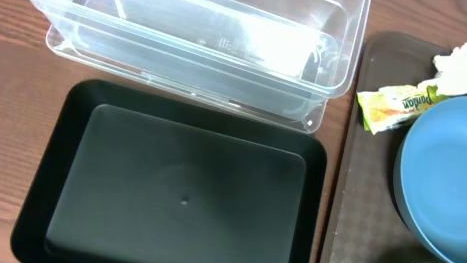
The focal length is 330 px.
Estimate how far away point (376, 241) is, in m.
0.365
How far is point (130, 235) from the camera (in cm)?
33.1
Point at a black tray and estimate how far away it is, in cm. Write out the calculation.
Pixel: (171, 204)
Endpoints: (39, 167), (314, 227)
Apparent size = sqrt((314 - 39)^2 + (227 - 167)^2) = 281 px
Physical size ≈ 27.6 cm
Depth = focal length * physical size / apparent size = 330 * 27.6 / 281 = 32.4 cm
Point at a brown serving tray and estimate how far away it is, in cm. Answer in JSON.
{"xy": [371, 246], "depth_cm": 36.3}
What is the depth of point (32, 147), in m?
0.338
